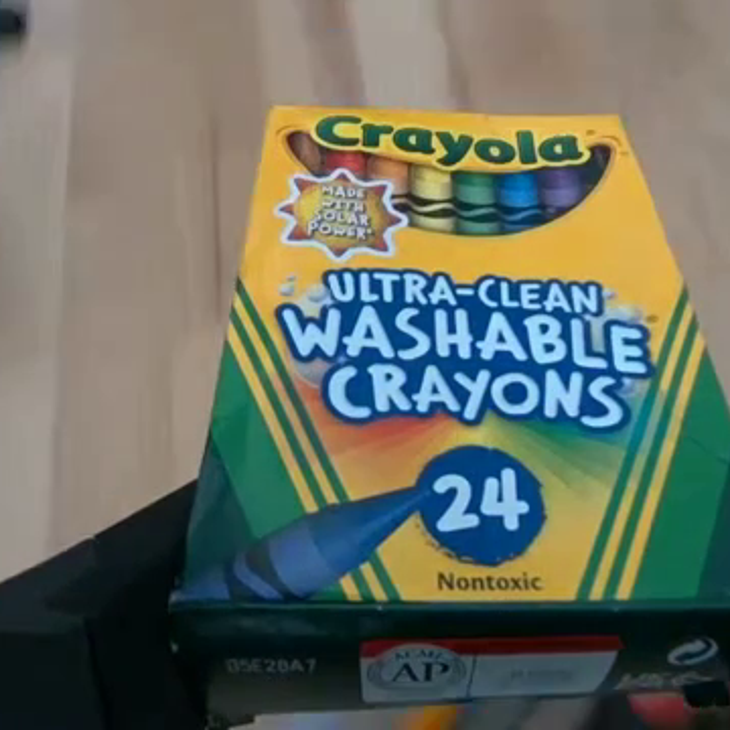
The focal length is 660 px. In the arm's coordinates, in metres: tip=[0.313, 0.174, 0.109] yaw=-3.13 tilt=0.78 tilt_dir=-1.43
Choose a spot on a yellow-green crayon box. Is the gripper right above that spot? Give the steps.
Yellow-green crayon box: pixel (483, 534)
Going straight down, the gripper lands at: (457, 479)
Gap right in the picture ≈ 0.003 m
Gap up in the picture ≈ -0.015 m
Picture right, in the arm's axes = (cos(yaw), sin(yaw)) = (cos(-3.13), sin(-3.13)) = (-1.000, -0.012)
Picture up, in the arm's axes = (-sin(yaw), cos(yaw)) = (0.012, -1.000)
Move = gap right * picture right + gap up * picture up = 0.003 * (-1.000, -0.012) + (-0.015) * (0.012, -1.000) = (-0.003, 0.015) m
Goal = tip + move = (0.313, 0.174) + (-0.003, 0.015) = (0.310, 0.189) m
Distance to move = sqrt((-0.003)^2 + 0.015^2) = 0.015 m
Lined up (within 0.02 m)? 0.015 < 0.02, so yes
